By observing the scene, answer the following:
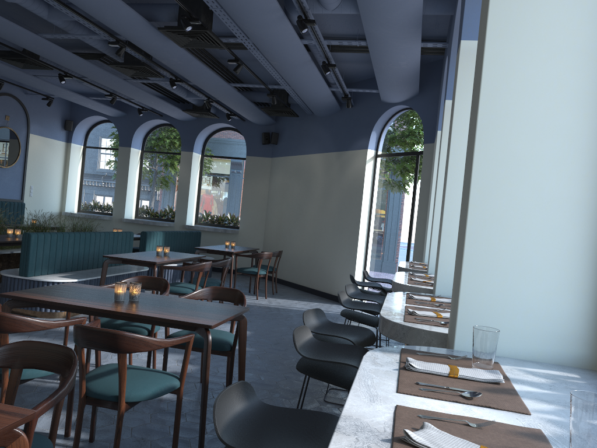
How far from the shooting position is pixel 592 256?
1.77 metres

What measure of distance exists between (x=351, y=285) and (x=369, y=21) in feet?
8.52

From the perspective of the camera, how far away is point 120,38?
664 centimetres

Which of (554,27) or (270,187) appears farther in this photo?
(270,187)

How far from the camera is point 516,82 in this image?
6.00 feet

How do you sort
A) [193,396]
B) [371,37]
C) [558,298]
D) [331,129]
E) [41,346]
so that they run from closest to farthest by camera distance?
[558,298], [41,346], [193,396], [371,37], [331,129]

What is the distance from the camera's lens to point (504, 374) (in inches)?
61.9

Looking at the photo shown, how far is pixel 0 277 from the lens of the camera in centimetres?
779

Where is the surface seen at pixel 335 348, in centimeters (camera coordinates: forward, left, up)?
(274, -20, -66)

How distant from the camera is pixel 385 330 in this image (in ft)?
7.73

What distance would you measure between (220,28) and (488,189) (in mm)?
6134

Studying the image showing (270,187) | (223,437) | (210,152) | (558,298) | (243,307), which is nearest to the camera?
(223,437)

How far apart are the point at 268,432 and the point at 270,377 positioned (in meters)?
3.00

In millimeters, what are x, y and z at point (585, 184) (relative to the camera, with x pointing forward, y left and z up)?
(1779, -986, 137)

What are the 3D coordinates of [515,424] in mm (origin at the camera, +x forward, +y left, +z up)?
(1171, -491, -455)

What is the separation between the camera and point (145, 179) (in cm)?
1275

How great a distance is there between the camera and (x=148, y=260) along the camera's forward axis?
598 centimetres

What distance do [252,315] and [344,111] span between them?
4.25 m

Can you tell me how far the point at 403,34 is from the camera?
5295mm

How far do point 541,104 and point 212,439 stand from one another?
8.63 ft

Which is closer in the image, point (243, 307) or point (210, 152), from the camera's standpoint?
point (243, 307)

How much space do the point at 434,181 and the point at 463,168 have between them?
3221 millimetres

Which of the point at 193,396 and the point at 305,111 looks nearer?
the point at 193,396
